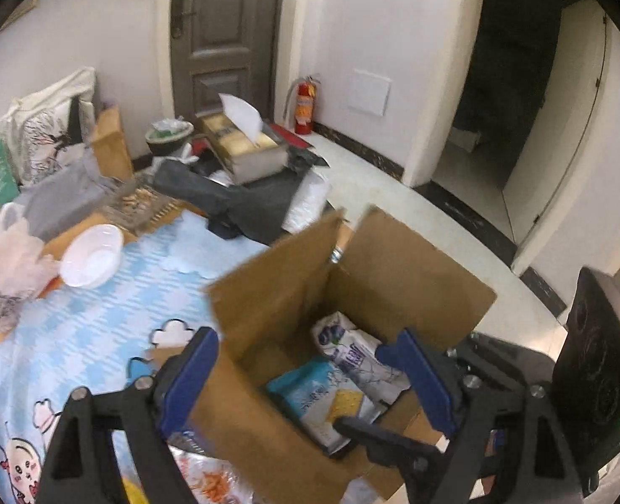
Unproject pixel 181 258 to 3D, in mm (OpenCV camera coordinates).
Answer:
(-211, 9, 387)

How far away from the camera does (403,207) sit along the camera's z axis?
1402 millimetres

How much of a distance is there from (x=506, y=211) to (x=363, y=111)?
1332 millimetres

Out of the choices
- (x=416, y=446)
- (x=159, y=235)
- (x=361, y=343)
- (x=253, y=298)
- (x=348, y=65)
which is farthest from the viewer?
(x=348, y=65)

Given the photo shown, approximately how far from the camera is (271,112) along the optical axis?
2.068 meters

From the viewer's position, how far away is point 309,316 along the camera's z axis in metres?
0.313

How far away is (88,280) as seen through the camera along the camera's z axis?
0.307m

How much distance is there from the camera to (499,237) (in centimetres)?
131.5

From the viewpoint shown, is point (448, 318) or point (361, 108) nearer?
point (448, 318)

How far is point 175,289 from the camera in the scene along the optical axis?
0.348 m

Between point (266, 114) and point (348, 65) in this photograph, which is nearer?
point (348, 65)

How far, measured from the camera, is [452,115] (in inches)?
51.70

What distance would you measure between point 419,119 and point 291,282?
4.839 ft

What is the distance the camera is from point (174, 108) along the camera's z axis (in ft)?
4.848

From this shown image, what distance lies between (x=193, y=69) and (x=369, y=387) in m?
2.051

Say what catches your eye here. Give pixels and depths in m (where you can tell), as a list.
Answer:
- light-blue cracker packet (321, 395): 0.228 m
- white bowl (93, 253): 0.351 m
- open cardboard box (276, 277): 0.197 m
- cloth (98, 332): 0.275 m
- plastic bag (6, 269)
- white snack bag (360, 353): 0.247 m

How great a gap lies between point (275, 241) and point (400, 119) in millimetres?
1393

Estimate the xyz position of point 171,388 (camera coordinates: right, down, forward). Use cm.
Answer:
(-4.1, 4.0, 6.0)
